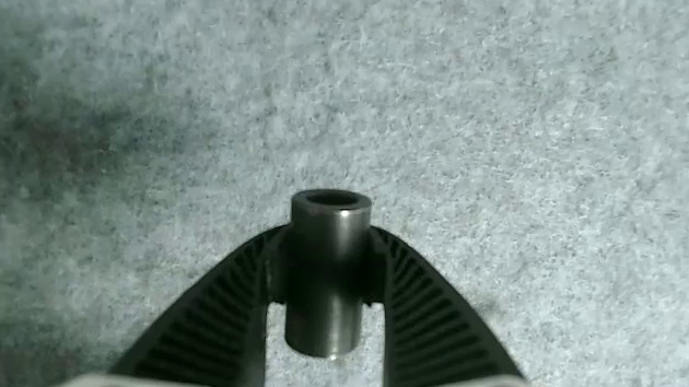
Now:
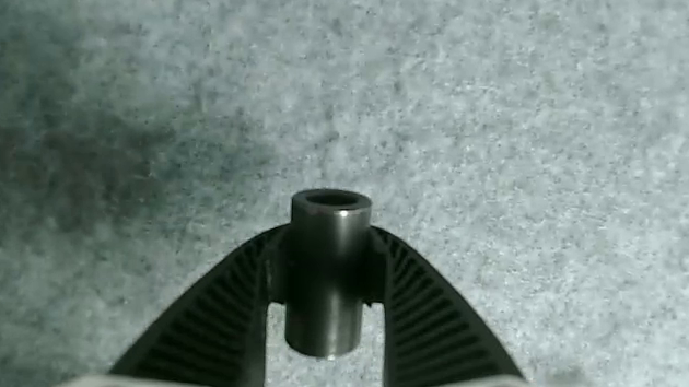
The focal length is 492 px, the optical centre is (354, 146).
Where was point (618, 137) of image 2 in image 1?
[519, 103]
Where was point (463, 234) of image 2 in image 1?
[389, 191]
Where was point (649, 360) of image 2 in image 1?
[553, 291]
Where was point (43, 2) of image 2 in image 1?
[6, 0]
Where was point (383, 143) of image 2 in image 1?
[316, 115]
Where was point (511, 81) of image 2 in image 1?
[425, 58]
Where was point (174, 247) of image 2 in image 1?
[135, 211]
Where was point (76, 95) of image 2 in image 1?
[40, 81]
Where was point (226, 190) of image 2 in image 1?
[179, 160]
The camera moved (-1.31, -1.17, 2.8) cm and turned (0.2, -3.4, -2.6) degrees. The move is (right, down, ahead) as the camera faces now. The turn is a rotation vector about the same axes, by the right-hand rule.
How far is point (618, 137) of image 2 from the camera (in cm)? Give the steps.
Same point in image 1: (519, 103)
Lens distortion: small
With the camera's turn undone = (519, 103) rotated by (-0.2, 3.4, 2.6) degrees = (554, 112)
Shift in x = 554 - 618 = -64 px
Pixels from centre = 554 - 354 = 200 px
Depth = (focal length * move right - pixels from centre * move ahead) / shift = (492 * (-1.31) - 200 * 2.8) / (-64) = (-644.52 - 560) / (-64) = -1204.52 / (-64) = 18.8 cm
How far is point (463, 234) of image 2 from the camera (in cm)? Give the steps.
Same point in image 1: (389, 191)
Lens distortion: small
With the camera's turn undone = (389, 191) rotated by (-0.2, 3.4, 2.6) degrees = (416, 195)
Shift in x = 416 - 463 = -47 px
Pixels from centre = 416 - 354 = 62 px
Depth = (focal length * move right - pixels from centre * move ahead) / shift = (492 * (-1.31) - 62 * 2.8) / (-47) = (-644.52 - 173.6) / (-47) = -818.12 / (-47) = 17.4 cm
